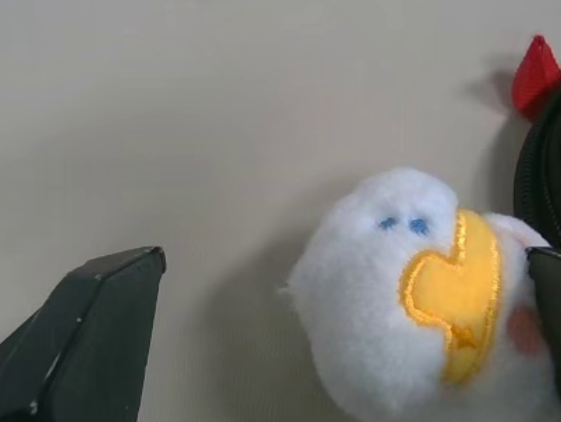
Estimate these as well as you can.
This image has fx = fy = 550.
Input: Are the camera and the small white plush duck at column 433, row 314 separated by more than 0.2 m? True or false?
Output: False.
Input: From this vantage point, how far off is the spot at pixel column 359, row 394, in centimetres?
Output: 9.7 cm.
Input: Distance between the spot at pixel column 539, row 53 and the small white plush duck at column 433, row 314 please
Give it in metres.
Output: 0.115 m.
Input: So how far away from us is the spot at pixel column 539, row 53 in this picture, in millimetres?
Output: 169 mm.
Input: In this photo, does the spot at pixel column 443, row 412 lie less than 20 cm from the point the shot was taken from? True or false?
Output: True.
